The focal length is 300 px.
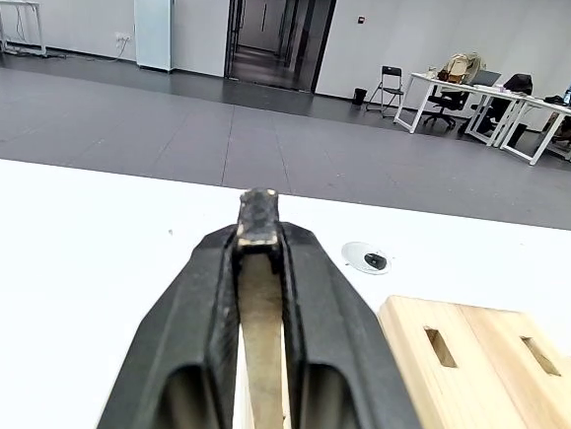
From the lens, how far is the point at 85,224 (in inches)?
12.75

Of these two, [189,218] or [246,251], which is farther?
[189,218]

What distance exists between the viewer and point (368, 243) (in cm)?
41.0

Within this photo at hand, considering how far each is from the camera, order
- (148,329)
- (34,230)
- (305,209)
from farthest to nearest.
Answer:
(305,209)
(34,230)
(148,329)

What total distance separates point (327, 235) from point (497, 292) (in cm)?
21.8

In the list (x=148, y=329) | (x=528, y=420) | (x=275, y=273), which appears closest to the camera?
(x=148, y=329)

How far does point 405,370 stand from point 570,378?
0.13 metres

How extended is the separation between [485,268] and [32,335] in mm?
501

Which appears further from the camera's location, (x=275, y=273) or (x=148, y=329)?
(x=275, y=273)

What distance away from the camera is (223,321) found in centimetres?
5.9

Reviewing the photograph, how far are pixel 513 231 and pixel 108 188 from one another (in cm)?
64.7

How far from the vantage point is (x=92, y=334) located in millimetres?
217

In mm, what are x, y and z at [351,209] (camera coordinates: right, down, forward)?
(105, -8, 477)

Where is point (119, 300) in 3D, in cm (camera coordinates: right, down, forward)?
(-14.1, 7.3, 24.8)

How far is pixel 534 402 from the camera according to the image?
8.30 inches

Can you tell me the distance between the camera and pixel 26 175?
0.37 metres

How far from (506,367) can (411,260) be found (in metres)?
0.17

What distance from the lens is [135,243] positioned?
1.034ft

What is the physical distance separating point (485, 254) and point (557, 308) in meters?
0.10

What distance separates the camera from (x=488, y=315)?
0.910 feet

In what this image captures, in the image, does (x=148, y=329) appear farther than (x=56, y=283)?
No

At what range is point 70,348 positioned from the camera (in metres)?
0.20

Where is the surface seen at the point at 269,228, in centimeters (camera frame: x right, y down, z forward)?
(-0.4, 0.4, 8.0)
